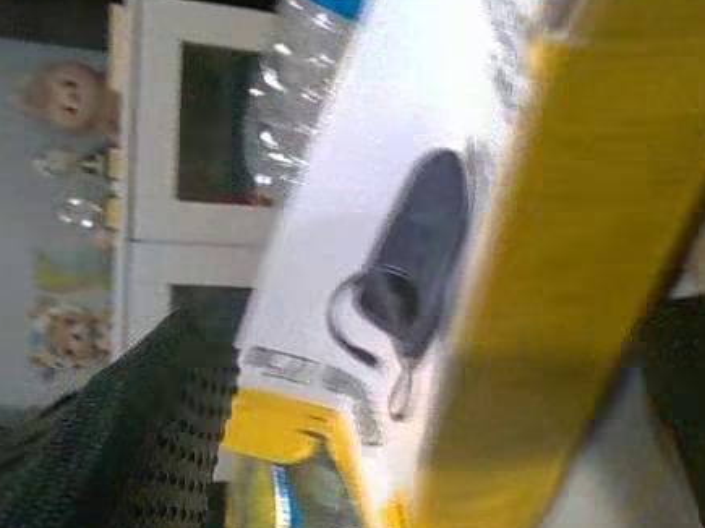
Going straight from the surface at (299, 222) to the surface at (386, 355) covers 1.7 inches.
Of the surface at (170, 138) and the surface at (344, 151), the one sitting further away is the surface at (170, 138).
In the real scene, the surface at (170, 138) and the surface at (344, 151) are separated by 33.5 inches, point to point.
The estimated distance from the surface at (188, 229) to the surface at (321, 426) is 30.9 inches.
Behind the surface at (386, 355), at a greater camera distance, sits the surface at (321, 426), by 1.5 inches.
